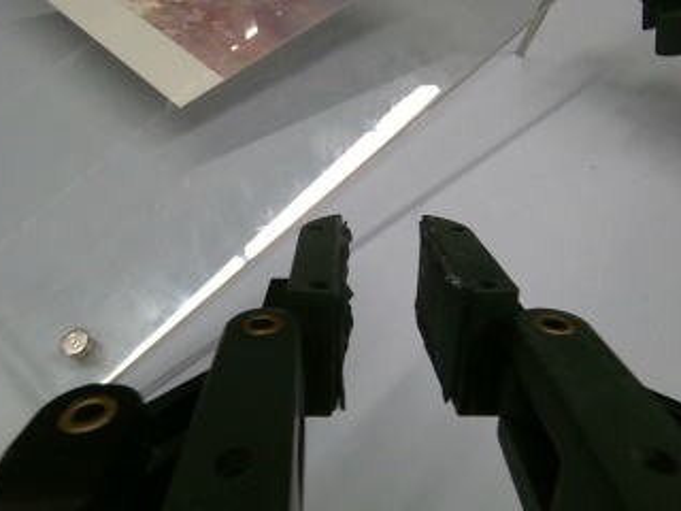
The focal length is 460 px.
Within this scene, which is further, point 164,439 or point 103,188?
point 103,188

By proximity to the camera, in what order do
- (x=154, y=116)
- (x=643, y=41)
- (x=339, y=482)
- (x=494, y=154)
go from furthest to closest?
1. (x=643, y=41)
2. (x=494, y=154)
3. (x=154, y=116)
4. (x=339, y=482)

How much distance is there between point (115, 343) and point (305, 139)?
0.397 feet

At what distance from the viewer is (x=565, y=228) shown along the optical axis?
210 mm

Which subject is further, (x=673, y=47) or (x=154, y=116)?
(x=673, y=47)

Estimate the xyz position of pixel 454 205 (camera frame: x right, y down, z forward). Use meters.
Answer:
(0.051, -0.022, 0.206)

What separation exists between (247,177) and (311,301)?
126mm

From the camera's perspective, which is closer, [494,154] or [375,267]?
[375,267]

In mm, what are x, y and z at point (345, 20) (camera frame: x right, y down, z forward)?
(4, -150, 292)

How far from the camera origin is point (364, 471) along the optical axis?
131 mm

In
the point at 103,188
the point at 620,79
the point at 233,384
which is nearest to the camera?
the point at 233,384

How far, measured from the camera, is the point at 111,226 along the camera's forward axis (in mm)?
167

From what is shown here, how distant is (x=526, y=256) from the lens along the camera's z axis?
195 millimetres

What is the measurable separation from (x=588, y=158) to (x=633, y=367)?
0.13 m

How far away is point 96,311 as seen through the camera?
146 mm

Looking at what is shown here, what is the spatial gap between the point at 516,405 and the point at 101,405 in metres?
0.06

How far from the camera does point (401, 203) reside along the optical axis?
200 millimetres

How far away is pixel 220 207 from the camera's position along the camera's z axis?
0.592ft

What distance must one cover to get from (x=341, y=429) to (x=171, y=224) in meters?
0.10

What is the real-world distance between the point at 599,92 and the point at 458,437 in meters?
0.26

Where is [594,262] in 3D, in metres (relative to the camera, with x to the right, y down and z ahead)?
(0.112, 0.003, 0.200)

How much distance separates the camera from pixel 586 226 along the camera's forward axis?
0.21 m

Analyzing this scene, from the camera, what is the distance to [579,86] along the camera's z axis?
30.0 cm
